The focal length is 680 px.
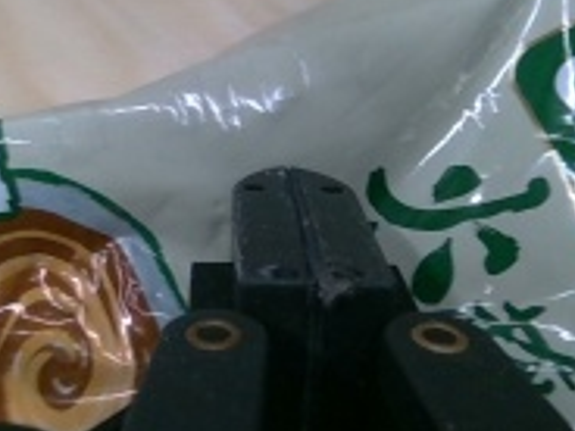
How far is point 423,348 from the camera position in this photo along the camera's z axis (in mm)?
70

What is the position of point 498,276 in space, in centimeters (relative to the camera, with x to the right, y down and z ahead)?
(2.8, 0.8, 9.4)

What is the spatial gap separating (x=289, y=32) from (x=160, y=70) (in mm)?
29

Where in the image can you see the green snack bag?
[157, 157]

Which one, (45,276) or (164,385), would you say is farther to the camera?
(45,276)

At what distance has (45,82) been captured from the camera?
0.119 meters

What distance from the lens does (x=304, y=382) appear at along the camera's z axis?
0.077 m

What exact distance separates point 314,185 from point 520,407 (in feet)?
0.128

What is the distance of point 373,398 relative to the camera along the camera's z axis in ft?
0.248

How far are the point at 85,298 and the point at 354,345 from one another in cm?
3.4

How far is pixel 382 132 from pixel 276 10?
0.044 metres

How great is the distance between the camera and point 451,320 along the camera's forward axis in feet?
0.244

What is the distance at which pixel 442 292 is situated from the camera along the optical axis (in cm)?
9.4

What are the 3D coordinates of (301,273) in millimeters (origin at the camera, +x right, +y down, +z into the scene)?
(1, 6, 76)

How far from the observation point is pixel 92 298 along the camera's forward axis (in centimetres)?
8.4

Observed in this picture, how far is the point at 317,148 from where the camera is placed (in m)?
0.098
